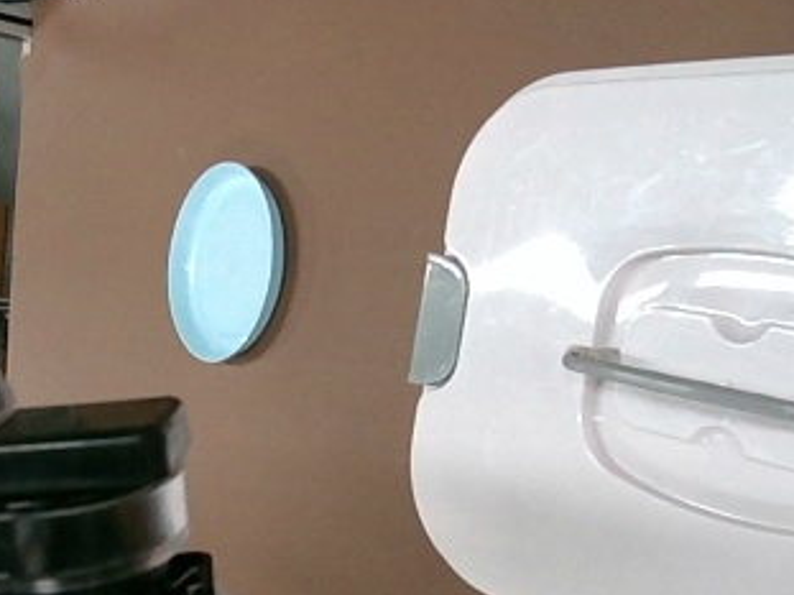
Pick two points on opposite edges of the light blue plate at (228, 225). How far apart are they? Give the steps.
True span ≈ 19.0 cm
Edges: (227, 164), (227, 358)
Span in pixels = 358 - 164 = 194 px
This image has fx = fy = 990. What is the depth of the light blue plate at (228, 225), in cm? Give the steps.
Depth = focal length * true span / span in pixels = 990 * 19.0 / 194 = 97.0 cm
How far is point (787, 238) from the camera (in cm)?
36.0
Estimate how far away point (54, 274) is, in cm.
132.1
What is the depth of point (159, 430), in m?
0.138
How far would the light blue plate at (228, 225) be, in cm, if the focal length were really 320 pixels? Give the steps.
Depth = focal length * true span / span in pixels = 320 * 19.0 / 194 = 31.3 cm
